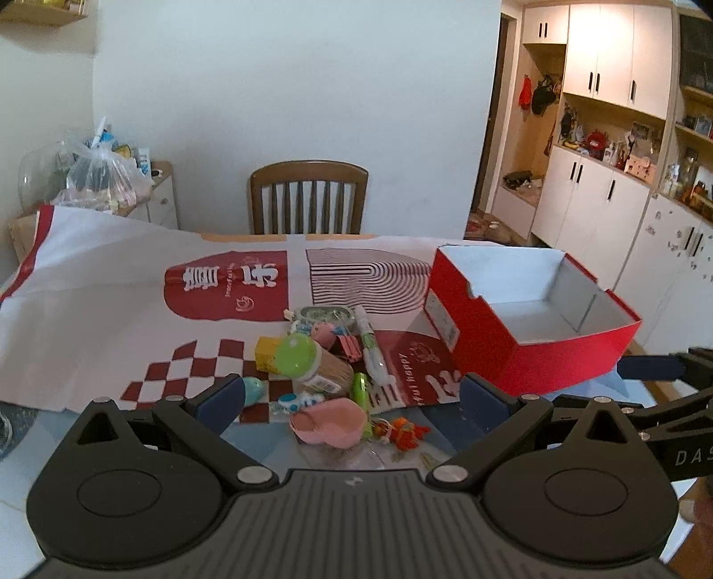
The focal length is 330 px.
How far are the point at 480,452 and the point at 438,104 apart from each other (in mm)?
1383

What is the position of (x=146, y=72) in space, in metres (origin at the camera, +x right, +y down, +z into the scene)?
(-0.759, -0.826, 0.844)

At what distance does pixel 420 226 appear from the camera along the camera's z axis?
1459mm

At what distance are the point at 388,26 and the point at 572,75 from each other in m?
1.80

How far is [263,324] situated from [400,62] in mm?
1130

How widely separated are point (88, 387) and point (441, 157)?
1.39 m

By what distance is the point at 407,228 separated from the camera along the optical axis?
1449mm

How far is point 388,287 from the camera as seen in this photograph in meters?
0.55

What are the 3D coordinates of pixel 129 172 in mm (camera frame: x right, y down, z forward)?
(-620, -345, 727)

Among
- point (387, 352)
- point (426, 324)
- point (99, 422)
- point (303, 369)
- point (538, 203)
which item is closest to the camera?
point (99, 422)

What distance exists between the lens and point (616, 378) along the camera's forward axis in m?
0.40

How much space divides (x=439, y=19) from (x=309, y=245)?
1.10 meters

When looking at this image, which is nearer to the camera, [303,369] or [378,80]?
[303,369]

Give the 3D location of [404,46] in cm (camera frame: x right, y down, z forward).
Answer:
(19.5, -94.3, 99.1)

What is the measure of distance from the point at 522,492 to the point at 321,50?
1302 millimetres

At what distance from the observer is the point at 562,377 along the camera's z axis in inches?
14.03

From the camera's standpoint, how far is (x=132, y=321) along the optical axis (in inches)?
16.52

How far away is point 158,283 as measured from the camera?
0.50m

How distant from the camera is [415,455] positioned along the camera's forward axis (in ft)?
1.01

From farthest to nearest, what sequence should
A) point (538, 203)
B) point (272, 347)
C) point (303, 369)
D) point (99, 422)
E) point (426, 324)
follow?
point (538, 203) → point (426, 324) → point (272, 347) → point (303, 369) → point (99, 422)

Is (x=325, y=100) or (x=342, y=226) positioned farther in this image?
(x=342, y=226)

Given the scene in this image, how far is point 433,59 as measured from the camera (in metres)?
1.03

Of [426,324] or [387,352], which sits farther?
[426,324]
